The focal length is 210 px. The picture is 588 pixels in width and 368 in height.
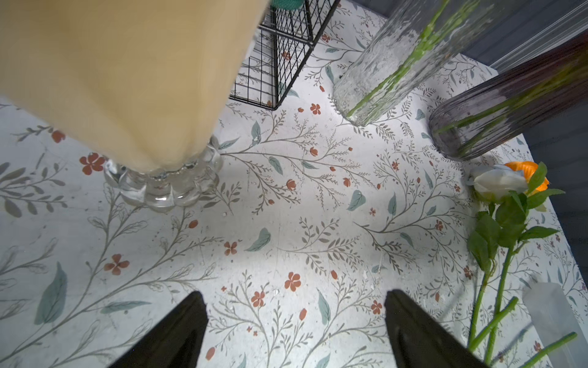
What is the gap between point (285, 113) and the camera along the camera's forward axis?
25.4 centimetres

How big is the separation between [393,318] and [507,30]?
734 millimetres

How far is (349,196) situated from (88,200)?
0.816 ft

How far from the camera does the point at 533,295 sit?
333 mm

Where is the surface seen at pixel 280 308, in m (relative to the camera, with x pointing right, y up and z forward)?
(-0.013, -0.109, 0.191)

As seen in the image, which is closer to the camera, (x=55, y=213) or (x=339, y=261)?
(x=55, y=213)

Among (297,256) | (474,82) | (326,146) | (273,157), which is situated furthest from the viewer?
(474,82)

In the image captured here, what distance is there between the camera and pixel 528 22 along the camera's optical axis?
0.476 m

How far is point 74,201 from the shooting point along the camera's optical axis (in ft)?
0.513

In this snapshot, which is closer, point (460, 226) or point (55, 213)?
point (55, 213)

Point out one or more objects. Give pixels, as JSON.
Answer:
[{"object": "yellow vase", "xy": [111, 79]}]

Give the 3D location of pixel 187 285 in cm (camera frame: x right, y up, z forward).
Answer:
(-8.7, -7.8, 16.9)

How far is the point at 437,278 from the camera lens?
273 millimetres

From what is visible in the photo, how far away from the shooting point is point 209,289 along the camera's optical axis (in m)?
0.174

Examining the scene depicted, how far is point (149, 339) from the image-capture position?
2.61 inches

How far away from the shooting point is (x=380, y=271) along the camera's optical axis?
0.243m

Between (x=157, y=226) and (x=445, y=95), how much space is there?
0.531 meters

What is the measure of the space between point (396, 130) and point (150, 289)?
0.357 meters
